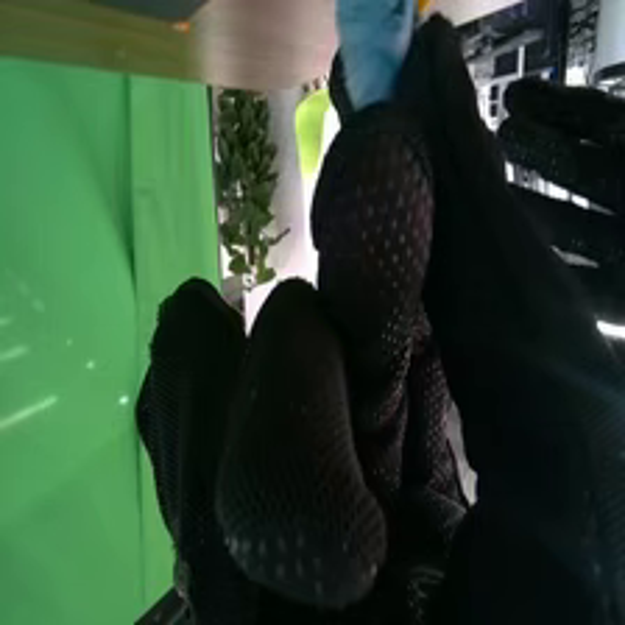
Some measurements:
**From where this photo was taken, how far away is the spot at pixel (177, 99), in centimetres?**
120.4

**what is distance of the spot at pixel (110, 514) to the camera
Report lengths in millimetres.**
1115

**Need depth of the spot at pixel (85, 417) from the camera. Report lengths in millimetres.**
1037

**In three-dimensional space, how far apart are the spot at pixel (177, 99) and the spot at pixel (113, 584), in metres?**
1.038

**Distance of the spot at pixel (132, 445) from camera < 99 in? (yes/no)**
yes

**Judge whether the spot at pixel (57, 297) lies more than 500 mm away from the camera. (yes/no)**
yes

